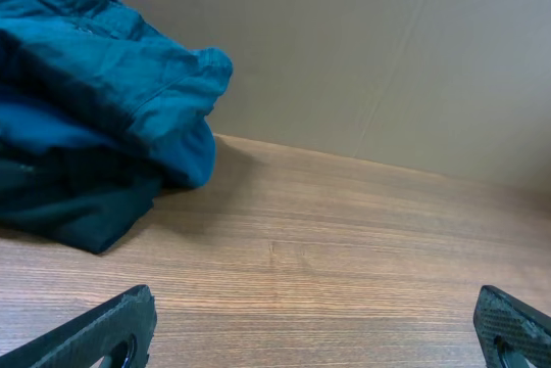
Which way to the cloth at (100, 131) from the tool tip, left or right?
left

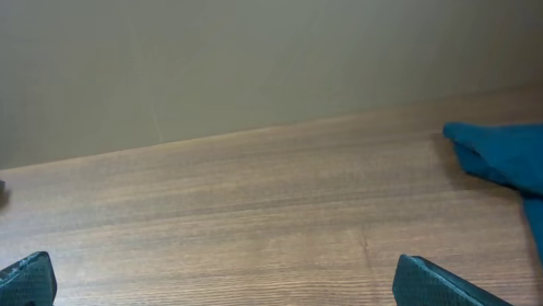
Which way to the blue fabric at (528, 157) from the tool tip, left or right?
right

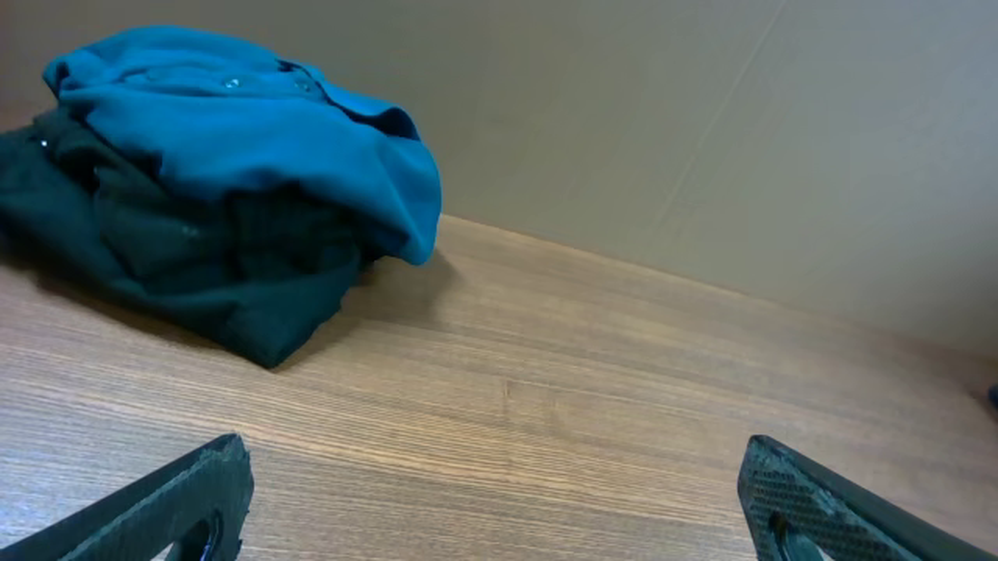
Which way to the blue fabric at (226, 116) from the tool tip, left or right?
left

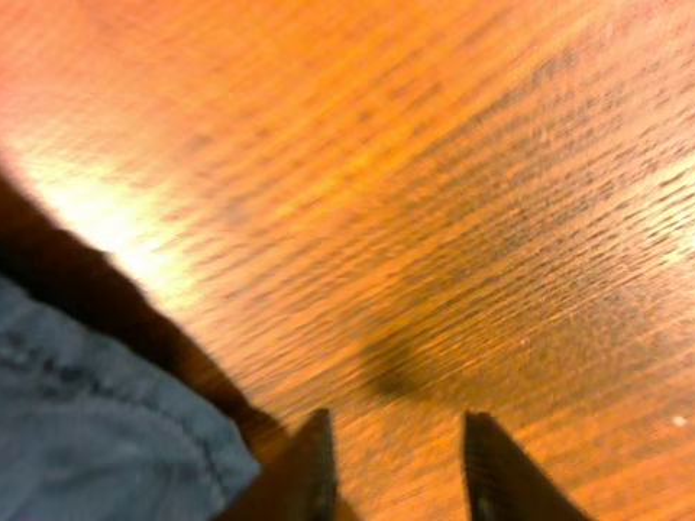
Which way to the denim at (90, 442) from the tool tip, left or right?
left

